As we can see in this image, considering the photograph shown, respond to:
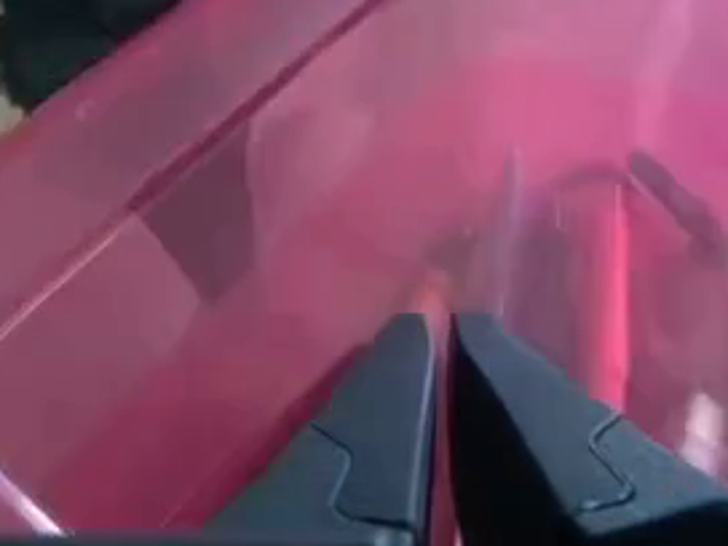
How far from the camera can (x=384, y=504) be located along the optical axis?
0.06 m

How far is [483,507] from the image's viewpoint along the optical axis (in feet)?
0.27

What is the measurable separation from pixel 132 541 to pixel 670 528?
0.03 m

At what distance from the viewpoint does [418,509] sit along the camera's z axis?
2.49 inches

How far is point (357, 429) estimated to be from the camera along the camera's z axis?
0.07 m

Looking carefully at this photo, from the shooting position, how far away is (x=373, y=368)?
0.09 m

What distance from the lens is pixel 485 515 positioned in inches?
3.18

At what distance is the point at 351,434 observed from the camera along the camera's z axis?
0.239 ft

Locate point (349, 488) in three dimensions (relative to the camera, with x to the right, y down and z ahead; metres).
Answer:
(-0.001, 0.015, 0.064)

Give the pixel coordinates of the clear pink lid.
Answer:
(413, 252)

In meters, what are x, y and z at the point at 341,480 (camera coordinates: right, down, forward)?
(-0.002, 0.015, 0.065)

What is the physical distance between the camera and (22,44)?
19.0 cm
